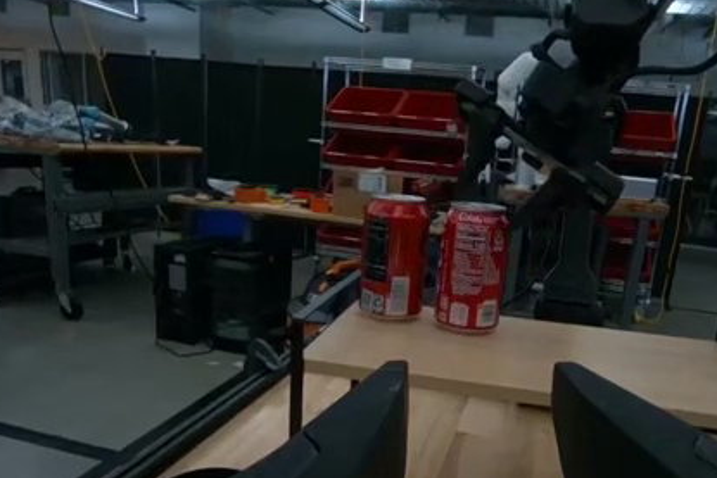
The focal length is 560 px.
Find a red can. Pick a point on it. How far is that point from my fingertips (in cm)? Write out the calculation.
Where the fingertips would meet: at (485, 391), depth ≈ 11.0 cm
Red can: at (398, 216), depth ≈ 54.1 cm
Forward = object depth - fingertip depth = 54.1 - 11.0 = 43.1 cm
Right of the fingertips ≈ -4.5 cm
Down from the fingertips ≈ -9.3 cm
Straight-line distance = sqrt(forward^2 + right^2 + down^2) = sqrt(43.1^2 + (-4.5)^2 + (-9.3)^2) = 44.3 cm
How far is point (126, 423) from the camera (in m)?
2.19
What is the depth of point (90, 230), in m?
3.47
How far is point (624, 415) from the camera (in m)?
0.08
